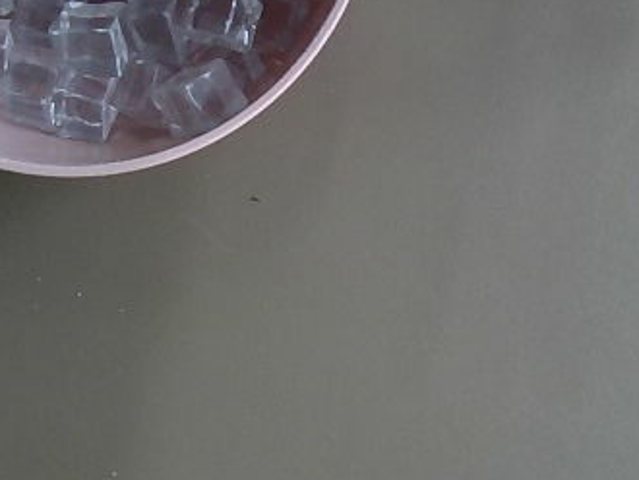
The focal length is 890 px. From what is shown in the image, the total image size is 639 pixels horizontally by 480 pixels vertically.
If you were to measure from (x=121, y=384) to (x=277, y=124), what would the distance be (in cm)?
13.1

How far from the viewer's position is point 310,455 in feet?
1.280

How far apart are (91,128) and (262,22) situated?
0.248 feet

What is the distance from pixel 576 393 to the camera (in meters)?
0.391

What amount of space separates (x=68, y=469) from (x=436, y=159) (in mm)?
208

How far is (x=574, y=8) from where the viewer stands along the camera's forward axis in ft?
1.268

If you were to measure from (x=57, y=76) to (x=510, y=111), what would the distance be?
18.7cm

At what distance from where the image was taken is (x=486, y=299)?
38.9 centimetres

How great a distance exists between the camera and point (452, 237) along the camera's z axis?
388 mm

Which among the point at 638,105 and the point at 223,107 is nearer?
the point at 223,107

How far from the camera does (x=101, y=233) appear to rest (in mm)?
387

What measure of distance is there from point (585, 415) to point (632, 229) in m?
0.084

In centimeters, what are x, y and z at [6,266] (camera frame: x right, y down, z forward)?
(-13.4, 1.1, 38.7)

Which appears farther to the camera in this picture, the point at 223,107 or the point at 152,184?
the point at 152,184

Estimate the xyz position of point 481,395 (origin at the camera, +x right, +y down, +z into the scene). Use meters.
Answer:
(0.071, 0.068, 0.390)

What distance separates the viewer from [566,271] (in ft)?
1.277

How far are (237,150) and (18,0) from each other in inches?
4.17

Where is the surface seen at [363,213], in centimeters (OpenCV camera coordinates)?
(1.9, -1.1, 38.8)

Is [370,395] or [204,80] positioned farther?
[370,395]

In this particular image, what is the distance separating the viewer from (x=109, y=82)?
33.1 cm

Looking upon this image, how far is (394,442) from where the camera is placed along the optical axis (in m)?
0.390
